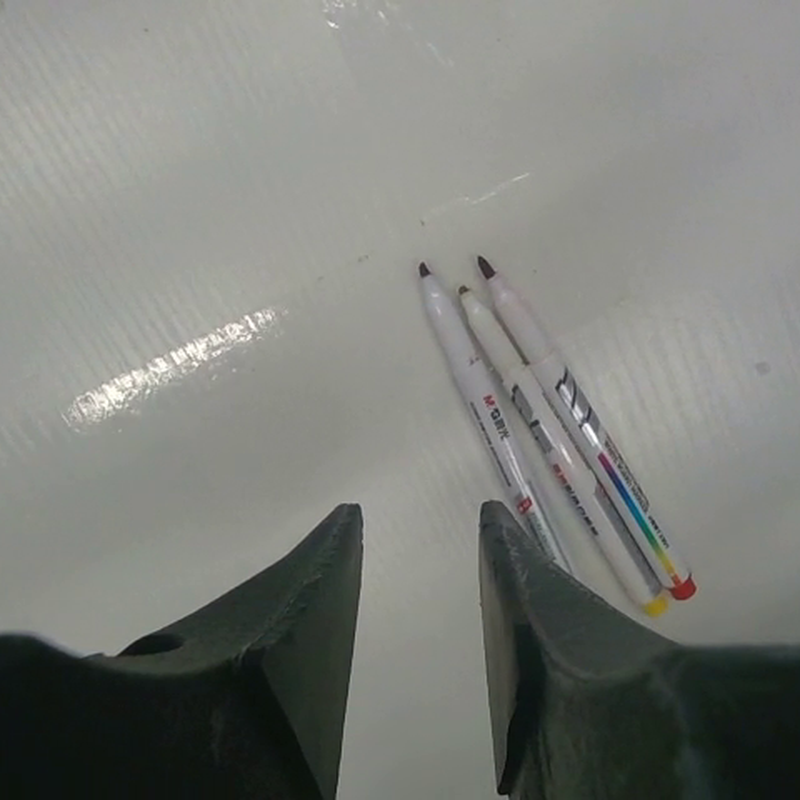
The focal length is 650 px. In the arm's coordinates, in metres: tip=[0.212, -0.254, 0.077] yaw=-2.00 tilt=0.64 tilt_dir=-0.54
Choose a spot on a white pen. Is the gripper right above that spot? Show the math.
White pen: at (602, 454)
Spot straight below the gripper: (413, 446)
Error right in the image ~ 0.060 m
Error up in the image ~ -0.001 m
Image right, in the arm's axes = (cos(yaw), sin(yaw)) = (cos(-2.00), sin(-2.00)) = (-0.416, -0.909)
Image up, in the arm's axes = (-sin(yaw), cos(yaw)) = (0.909, -0.416)
Move = error right * image right + error up * image up = 0.060 * (-0.416, -0.909) + (-0.001) * (0.909, -0.416) = (-0.026, -0.054) m
New position = tip + move = (0.212, -0.254) + (-0.026, -0.054) = (0.186, -0.308) m
Distance to move = sqrt((-0.026)**2 + (-0.054)**2) = 0.060 m
Lined up (within 0.02 m)? 0.060 >= 0.02, so no
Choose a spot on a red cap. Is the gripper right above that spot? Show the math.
Red cap: at (687, 587)
Spot straight below the gripper: (413, 446)
Error right in the image ~ 0.093 m
Error up in the image ~ -0.049 m
Image right, in the arm's axes = (cos(yaw), sin(yaw)) = (cos(-2.00), sin(-2.00)) = (-0.416, -0.909)
Image up, in the arm's axes = (-sin(yaw), cos(yaw)) = (0.909, -0.416)
Move = error right * image right + error up * image up = 0.093 * (-0.416, -0.909) + (-0.049) * (0.909, -0.416) = (-0.083, -0.064) m
New position = tip + move = (0.212, -0.254) + (-0.083, -0.064) = (0.129, -0.318) m
Distance to move = sqrt((-0.083)**2 + (-0.064)**2) = 0.105 m
Lined up (within 0.02 m)? 0.105 >= 0.02, so no
